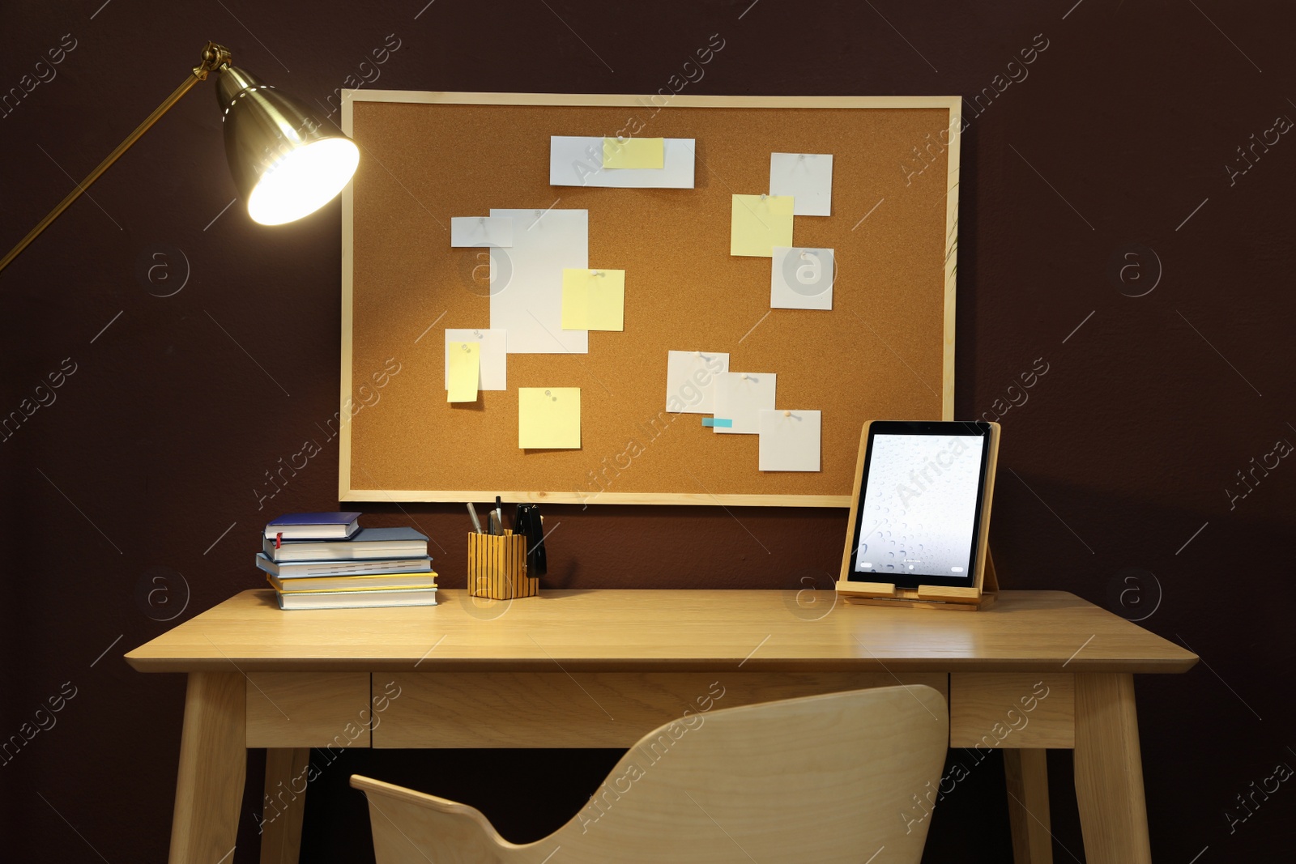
In real life, the cork board is about 0.9m long.
Side to side, the width of the tablet is about 0.2m.
The real width of the wooden tablet stand located at (x=924, y=592) is roughly 0.2m.
The actual distance between the blue book located at (x=314, y=526) and the tablet located at (x=922, y=504) is close to 0.8m.
The blue book located at (x=314, y=526) sits 1.4m from the camera.
